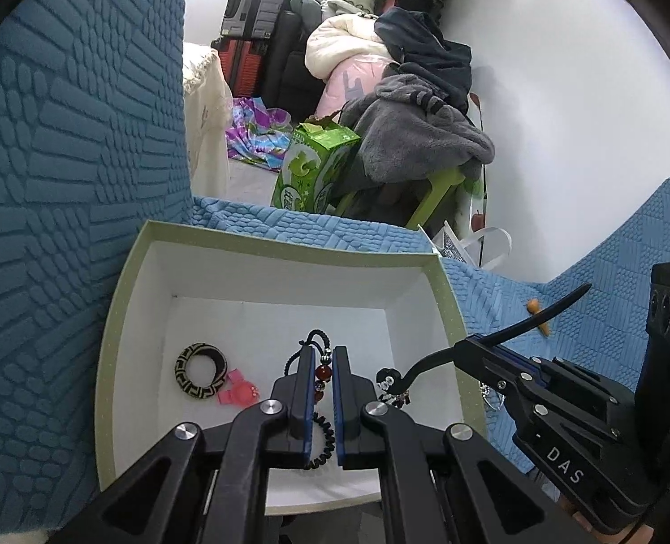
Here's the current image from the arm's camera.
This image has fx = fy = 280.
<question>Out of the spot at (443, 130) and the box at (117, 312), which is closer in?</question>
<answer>the box at (117, 312)</answer>
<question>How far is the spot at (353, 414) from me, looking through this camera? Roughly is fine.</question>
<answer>8 cm</answer>
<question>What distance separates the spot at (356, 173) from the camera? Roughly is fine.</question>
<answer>75 cm</answer>
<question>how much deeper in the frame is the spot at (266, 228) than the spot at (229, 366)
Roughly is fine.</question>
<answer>11 cm</answer>
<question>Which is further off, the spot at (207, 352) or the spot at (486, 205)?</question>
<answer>the spot at (486, 205)</answer>
